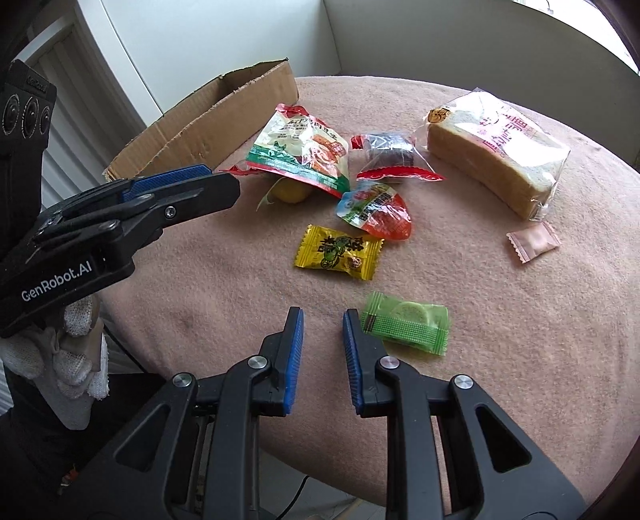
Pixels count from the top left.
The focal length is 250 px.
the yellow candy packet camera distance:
13.8 cm
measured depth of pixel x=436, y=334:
10.6 cm
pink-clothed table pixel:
x=200, y=280
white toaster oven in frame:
false
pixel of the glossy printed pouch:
x=304, y=150
